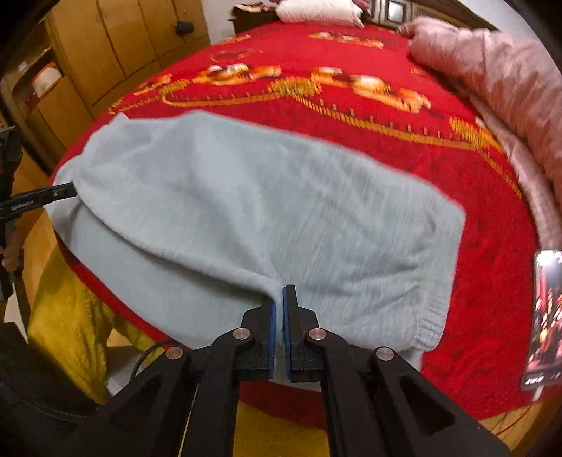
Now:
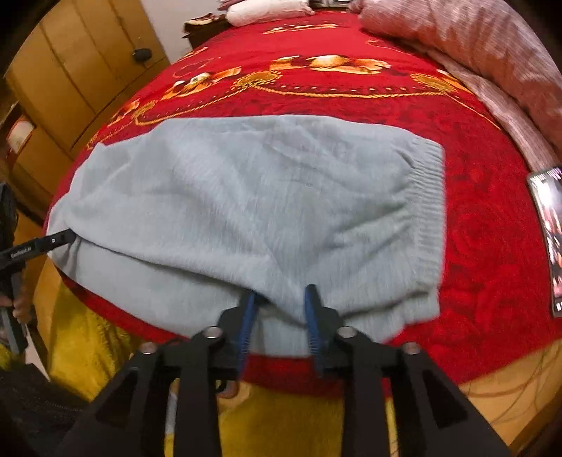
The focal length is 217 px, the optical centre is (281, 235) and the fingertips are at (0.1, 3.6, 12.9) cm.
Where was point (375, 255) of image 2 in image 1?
[380, 308]
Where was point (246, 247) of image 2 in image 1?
[257, 270]
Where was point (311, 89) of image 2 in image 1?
[349, 113]
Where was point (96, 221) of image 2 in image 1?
[104, 195]
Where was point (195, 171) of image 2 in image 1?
[218, 177]
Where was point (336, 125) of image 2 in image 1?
[370, 167]
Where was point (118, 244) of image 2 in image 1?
[123, 228]
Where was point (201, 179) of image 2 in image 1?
[224, 188]
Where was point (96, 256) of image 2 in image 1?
[96, 230]
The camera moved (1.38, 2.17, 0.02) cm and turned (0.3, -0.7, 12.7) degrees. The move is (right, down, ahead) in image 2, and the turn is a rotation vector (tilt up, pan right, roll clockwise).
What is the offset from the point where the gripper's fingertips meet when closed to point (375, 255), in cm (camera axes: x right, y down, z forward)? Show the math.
Match in image 1: (380, 308)
Lens distortion: too large to triangulate
Estimated depth ≈ 12.4 cm
Right of the camera ≈ 5.8 cm
Down from the camera ≈ 1.2 cm
Offset = (right, down, depth) - fingertips = (5.8, 1.2, 12.4) - (0.1, 3.6, 12.9) = (5.7, -2.4, -0.5) cm
Would closing now pinch that exact spot? no
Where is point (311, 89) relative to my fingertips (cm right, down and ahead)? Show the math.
Match in image 1: (349, 113)
Lens distortion: too large to triangulate
Estimated depth ≈ 23.3 cm
Right of the camera ≈ 3.9 cm
Down from the camera ≈ -19.1 cm
Offset = (right, down, depth) - fingertips = (3.9, -19.1, 23.3) - (0.1, 3.6, 12.9) = (3.8, -22.7, 10.4) cm
Would closing now pinch that exact spot? no
